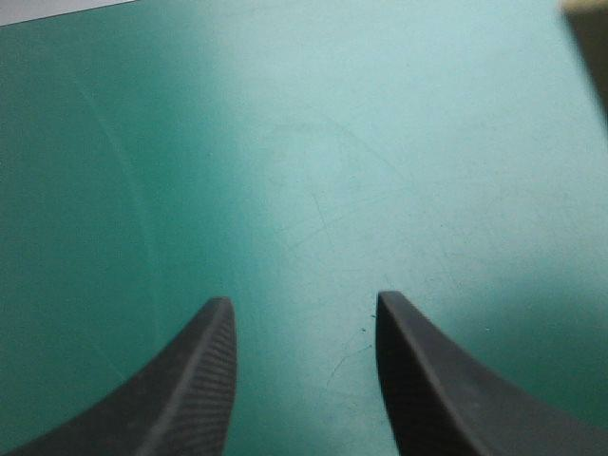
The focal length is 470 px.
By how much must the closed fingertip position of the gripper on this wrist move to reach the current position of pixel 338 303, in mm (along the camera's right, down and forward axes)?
(30, 50, 268)

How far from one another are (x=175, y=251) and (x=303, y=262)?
0.371 feet

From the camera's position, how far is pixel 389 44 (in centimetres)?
52.3

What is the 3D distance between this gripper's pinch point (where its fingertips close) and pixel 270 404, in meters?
0.26

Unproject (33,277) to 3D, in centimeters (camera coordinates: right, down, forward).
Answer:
(-22.7, 6.3, 40.5)

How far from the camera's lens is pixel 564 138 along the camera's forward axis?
458 mm

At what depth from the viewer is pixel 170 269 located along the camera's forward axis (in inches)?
15.95

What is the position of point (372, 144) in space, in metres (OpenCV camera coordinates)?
(0.071, -0.059, 0.460)

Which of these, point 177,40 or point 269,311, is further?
point 177,40

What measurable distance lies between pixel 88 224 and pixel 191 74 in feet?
0.63

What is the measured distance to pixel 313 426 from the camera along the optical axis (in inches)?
13.64

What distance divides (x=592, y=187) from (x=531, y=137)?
0.231ft

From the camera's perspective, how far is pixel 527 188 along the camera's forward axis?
43.3 cm

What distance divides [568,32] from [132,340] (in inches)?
21.41

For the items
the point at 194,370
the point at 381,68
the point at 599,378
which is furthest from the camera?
the point at 381,68

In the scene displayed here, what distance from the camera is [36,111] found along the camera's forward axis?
0.49m

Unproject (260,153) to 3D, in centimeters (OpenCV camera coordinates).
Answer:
(-3.8, -5.0, 45.9)

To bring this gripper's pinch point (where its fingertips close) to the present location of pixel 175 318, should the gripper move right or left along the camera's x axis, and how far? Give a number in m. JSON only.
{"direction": "left", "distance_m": 0.103}

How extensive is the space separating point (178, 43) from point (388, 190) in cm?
29.2

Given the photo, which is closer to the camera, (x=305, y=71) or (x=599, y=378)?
(x=599, y=378)

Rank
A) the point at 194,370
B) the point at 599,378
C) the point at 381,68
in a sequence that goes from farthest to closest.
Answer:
the point at 381,68 → the point at 599,378 → the point at 194,370

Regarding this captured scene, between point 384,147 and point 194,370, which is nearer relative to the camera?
point 194,370

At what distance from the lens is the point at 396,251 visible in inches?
16.06

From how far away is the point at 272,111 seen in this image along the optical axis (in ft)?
1.58

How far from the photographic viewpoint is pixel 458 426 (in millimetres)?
63

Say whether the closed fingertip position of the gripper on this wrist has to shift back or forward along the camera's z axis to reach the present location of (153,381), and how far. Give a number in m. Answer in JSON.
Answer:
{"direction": "back", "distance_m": 0.040}

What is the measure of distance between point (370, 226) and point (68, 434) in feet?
1.20
